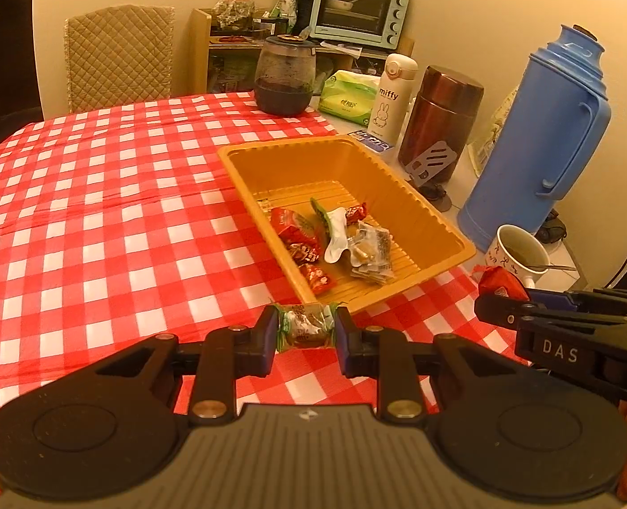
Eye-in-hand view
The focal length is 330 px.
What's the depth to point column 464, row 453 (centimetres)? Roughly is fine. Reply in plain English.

From the viewpoint of this photo, point column 464, row 453 is 5cm away.

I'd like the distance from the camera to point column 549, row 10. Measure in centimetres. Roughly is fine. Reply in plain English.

Judging by eye, point column 549, row 10 is 62cm from the camera.

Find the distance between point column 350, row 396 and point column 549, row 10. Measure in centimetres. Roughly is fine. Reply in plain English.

In the real scene, point column 350, row 396 and point column 549, row 10 are separated by 117cm, point to point.

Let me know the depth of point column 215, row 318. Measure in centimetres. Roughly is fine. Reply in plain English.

From where the picture was taken, point column 215, row 318 is about 30cm away.

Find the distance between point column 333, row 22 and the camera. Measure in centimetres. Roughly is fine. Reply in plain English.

From the viewpoint of this photo, point column 333, row 22 is 110cm away.

